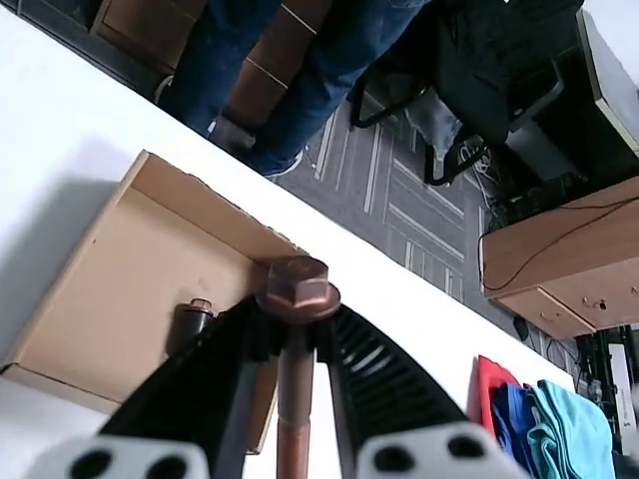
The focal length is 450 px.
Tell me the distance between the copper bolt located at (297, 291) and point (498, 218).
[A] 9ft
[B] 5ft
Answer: A
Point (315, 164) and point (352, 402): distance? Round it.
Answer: 5ft.
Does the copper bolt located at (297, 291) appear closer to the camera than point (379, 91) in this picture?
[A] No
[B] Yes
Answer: B
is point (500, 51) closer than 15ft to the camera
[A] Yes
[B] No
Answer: A
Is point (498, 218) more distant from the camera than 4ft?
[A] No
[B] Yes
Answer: B
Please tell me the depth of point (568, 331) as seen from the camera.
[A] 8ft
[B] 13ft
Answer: A
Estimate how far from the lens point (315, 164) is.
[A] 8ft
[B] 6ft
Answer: B
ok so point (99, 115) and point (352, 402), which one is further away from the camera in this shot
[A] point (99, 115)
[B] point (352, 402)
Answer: A
